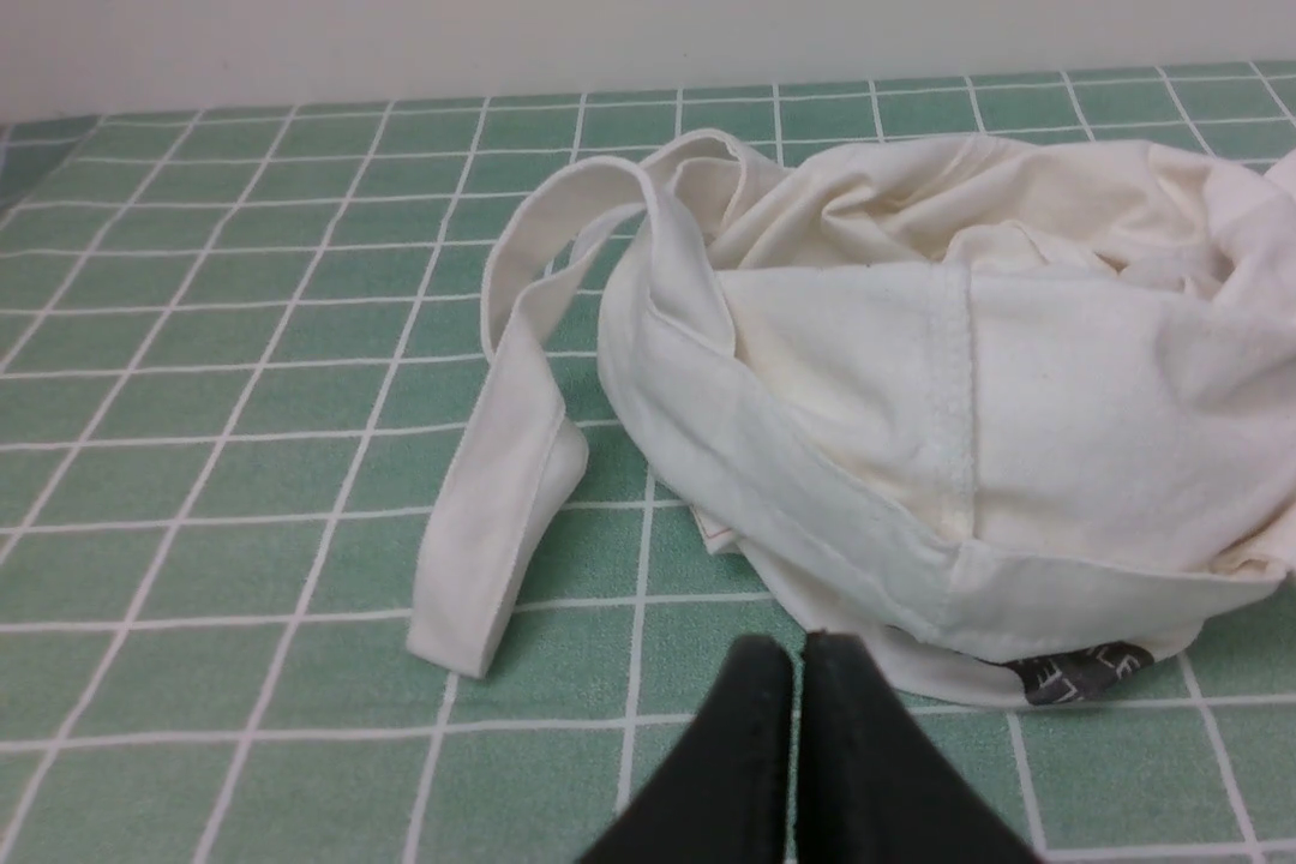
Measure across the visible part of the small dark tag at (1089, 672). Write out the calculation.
Physical size ≈ 3.3 cm
Edges: (1023, 685), (1154, 661)
Apparent size = √((1154 − 1023)² + (685 − 661)²) = 133 px
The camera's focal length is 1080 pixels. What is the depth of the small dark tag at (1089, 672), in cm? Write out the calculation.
Depth = focal length × physical size ÷ apparent size = 1080 × 3.3 ÷ 133 = 26.8 cm
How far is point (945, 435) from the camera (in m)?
0.241
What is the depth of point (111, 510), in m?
0.330
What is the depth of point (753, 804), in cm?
8.1
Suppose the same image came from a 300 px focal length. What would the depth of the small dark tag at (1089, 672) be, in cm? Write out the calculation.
Depth = focal length × physical size ÷ apparent size = 300 × 3.3 ÷ 133 = 7.4 cm
